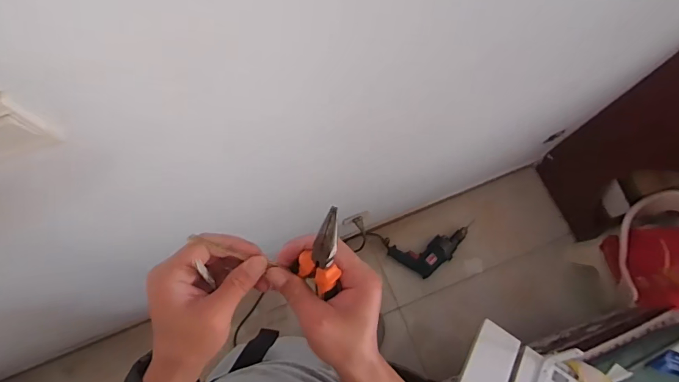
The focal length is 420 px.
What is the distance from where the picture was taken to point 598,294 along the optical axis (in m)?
1.44

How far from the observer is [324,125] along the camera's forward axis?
123.9cm

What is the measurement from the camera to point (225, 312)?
36.4cm

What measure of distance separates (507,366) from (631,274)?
0.61 meters

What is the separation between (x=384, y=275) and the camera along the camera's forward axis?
1.62 metres

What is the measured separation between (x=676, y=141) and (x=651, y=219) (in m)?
0.37

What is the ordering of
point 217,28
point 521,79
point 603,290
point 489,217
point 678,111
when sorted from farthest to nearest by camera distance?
1. point 489,217
2. point 603,290
3. point 521,79
4. point 678,111
5. point 217,28

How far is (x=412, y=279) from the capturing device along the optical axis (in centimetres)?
164.0

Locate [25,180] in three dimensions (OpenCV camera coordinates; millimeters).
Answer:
(-739, -25, 994)

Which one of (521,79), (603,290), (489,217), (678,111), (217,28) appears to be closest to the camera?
(217,28)

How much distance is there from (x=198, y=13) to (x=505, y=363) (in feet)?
3.52

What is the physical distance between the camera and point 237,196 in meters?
1.16

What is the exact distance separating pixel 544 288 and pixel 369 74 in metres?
1.01

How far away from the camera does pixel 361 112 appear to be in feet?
4.12

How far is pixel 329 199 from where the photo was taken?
1.31 metres

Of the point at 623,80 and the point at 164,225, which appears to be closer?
the point at 623,80

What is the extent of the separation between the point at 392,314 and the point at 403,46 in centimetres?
96.4

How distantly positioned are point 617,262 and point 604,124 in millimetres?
461

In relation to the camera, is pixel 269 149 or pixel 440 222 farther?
pixel 440 222

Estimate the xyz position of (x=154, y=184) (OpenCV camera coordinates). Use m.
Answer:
(-0.503, -0.017, 1.151)

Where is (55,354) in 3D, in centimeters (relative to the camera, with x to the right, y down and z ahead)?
(-94.0, 54.0, 139.6)

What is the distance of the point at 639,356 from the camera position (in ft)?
3.75

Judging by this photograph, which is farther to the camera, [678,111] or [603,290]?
[603,290]
